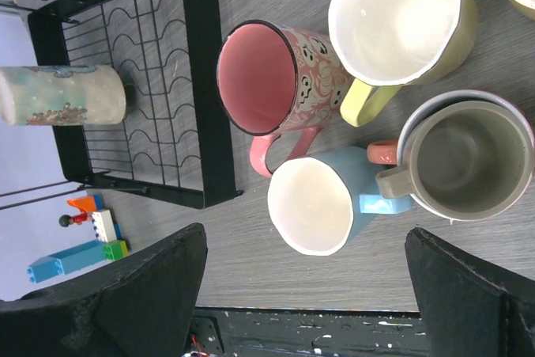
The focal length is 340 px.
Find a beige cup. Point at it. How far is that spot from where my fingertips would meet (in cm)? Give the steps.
Where the fingertips would meet: pixel (305, 231), depth ≈ 14.9 cm
Beige cup: pixel (465, 168), depth ≈ 23.1 cm
Ahead = object depth − fingertip depth = 23.1 − 14.9 = 8.2 cm
Right of the fingertips ≈ 10.8 cm
Down from the fingertips ≈ -3.3 cm
Distance = √(ahead² + right² + down²) = √(8.2² + 10.8² + (-3.3)²) = 14.0 cm
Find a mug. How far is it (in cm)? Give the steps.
Location: (284, 81)
Edge pixels: (242, 23), (313, 140)
Span in the image = √((313 − 242)² + (140 − 23)²) = 137 px
Physical span ≈ 12.5 cm
Depth = focal length × physical span ÷ span in the image = 340 × 12.5 ÷ 137 = 31.0 cm
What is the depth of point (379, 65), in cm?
24.2
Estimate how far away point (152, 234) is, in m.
0.636
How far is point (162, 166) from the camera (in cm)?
52.8
